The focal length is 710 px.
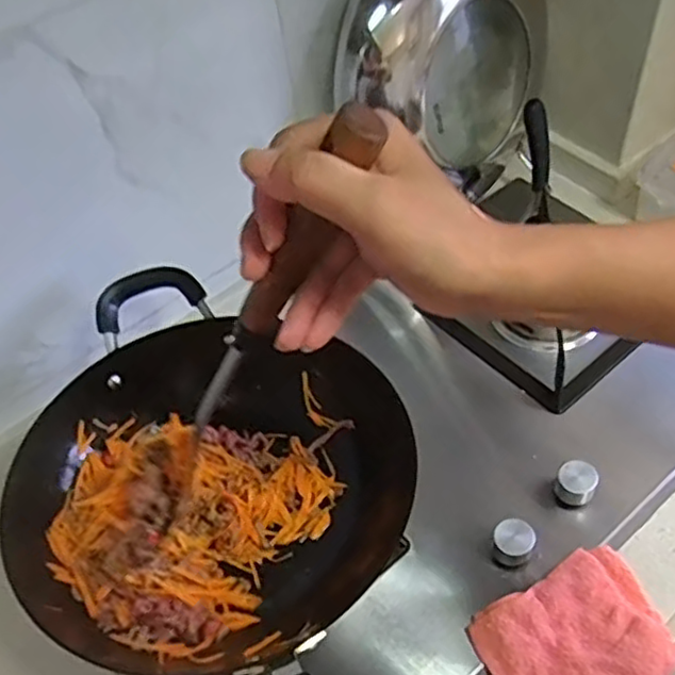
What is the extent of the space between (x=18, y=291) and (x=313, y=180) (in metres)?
0.496

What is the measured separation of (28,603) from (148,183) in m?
0.377

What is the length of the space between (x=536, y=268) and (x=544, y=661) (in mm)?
400

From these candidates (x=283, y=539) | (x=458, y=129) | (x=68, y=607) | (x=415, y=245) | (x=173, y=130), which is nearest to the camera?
(x=415, y=245)

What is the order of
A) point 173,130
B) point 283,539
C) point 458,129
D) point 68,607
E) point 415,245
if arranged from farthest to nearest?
point 458,129, point 173,130, point 283,539, point 68,607, point 415,245

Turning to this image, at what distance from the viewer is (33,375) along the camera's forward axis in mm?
722

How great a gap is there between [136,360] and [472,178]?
0.468 meters

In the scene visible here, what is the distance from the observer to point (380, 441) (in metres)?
0.581

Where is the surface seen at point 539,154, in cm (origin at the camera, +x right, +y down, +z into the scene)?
(22.7, -19.7, 81.1)

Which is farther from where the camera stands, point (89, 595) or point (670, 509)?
point (670, 509)

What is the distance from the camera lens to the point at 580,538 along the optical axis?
0.651 m

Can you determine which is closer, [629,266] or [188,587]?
[629,266]

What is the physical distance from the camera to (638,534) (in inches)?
24.37

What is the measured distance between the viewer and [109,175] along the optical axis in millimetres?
678

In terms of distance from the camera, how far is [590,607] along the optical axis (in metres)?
0.576

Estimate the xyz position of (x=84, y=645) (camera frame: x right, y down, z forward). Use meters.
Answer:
(-0.174, 0.214, 0.482)

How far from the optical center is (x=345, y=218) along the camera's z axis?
11.46 inches

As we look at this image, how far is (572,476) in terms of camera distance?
2.052 feet

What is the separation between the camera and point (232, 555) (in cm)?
58.7

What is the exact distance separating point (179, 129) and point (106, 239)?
4.73 inches

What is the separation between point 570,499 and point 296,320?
0.408m

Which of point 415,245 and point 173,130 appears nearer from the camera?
point 415,245

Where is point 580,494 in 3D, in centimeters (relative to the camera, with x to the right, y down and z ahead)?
(22.7, 14.6, 63.0)
